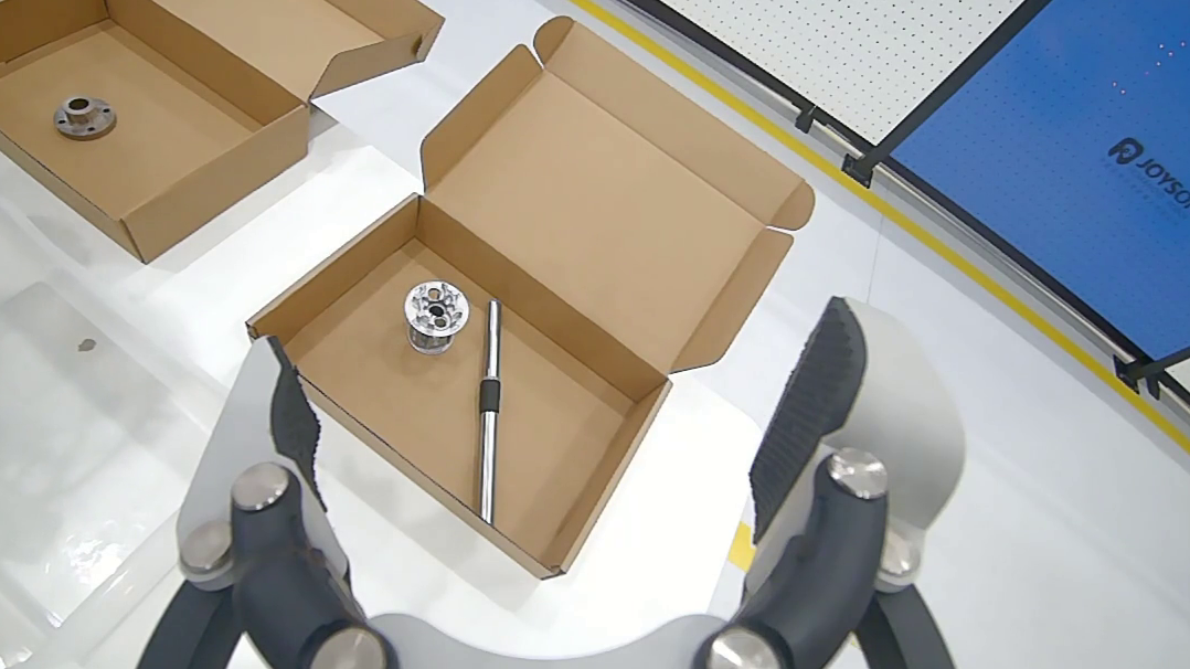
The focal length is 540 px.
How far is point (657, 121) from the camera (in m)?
0.560
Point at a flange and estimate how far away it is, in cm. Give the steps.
Position in the image: (82, 121)
Endpoints: (54, 119), (116, 119)
Span in the image = 116 - 54 = 62 px
True span ≈ 5.6 cm
Distance = focal length * true span / span in the image = 540 * 5.6 / 62 = 48.8 cm
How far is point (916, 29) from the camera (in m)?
1.445
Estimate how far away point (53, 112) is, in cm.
50.7
